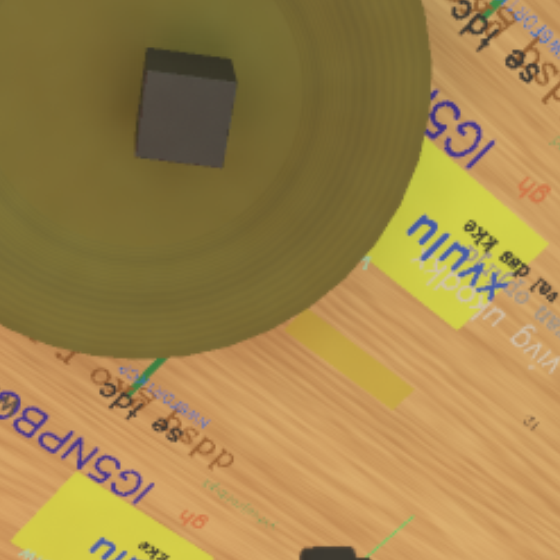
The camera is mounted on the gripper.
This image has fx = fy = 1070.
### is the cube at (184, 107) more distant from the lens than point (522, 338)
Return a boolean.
false

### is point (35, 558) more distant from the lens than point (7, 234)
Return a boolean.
true

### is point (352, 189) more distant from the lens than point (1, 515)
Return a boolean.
false

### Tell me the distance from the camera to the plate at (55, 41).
roughly 35.4 centimetres

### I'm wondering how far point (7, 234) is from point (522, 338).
roughly 20.3 centimetres

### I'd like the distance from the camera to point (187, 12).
roughly 35.5 centimetres

